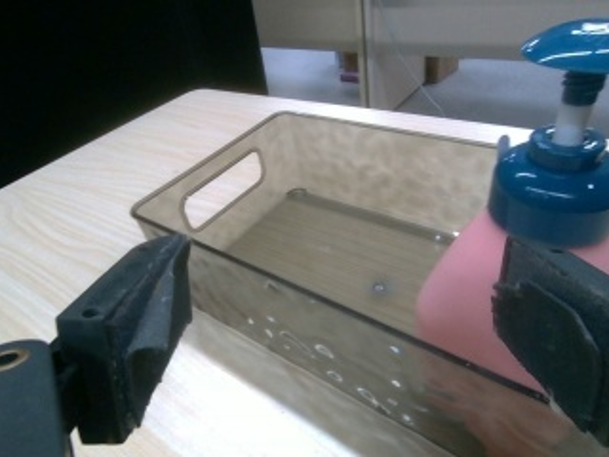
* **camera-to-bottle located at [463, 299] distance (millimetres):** 149
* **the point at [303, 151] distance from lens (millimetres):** 353
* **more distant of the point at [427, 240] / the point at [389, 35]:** point at [389, 35]
